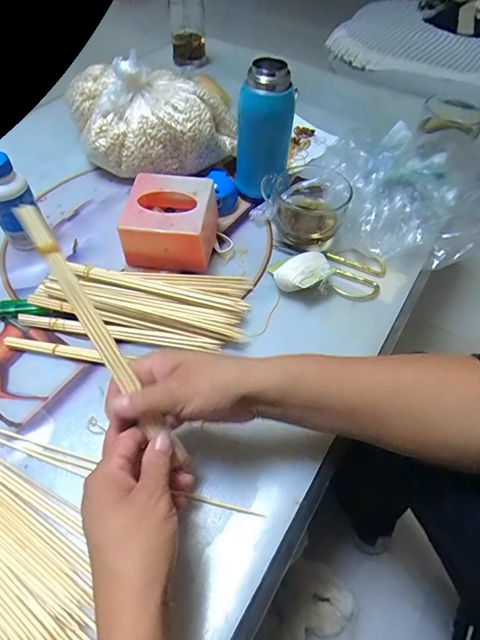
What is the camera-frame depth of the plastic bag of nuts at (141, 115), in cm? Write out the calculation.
Edge pixels: (71, 114), (233, 114)
Physical size parallel to the image plane ≈ 27.0 cm
Apparent size = 233 - 71 = 162 px
Focal length ≈ 390 px
Distance = focal length * physical size / apparent size = 390 * 27.0 / 162 = 65.0 cm
